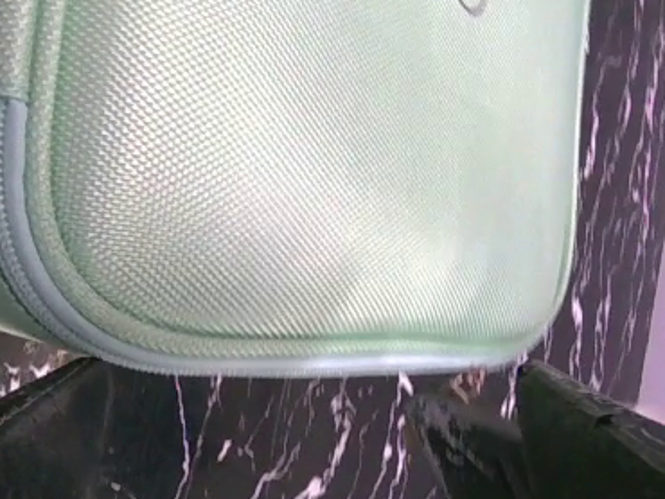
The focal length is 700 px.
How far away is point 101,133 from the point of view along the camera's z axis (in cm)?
13.5

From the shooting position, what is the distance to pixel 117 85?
0.449 ft

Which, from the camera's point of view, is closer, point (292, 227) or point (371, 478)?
point (292, 227)

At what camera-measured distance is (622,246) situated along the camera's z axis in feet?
2.005

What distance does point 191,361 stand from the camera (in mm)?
153

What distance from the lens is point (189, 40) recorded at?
0.148m

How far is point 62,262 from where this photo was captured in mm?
132

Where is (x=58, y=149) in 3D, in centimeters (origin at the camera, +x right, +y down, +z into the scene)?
(-5.2, -1.9, 13.2)

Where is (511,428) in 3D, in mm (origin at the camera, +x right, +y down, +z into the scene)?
(62, 62, 241)

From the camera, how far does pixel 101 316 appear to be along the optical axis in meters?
0.136

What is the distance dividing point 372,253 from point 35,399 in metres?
0.103

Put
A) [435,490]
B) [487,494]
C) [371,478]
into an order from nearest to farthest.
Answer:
1. [487,494]
2. [371,478]
3. [435,490]

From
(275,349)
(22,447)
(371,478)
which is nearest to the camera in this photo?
(22,447)

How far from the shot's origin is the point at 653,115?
2.160ft

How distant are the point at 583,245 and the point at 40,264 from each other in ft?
1.593

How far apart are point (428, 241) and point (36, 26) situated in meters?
0.123

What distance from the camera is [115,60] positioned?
137 millimetres

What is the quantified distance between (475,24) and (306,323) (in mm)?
117

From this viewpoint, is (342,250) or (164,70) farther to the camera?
(342,250)

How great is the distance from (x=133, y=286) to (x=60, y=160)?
1.10 inches

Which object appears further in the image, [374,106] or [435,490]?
[435,490]

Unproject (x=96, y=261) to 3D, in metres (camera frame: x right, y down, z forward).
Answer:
(-0.046, 0.002, 0.135)
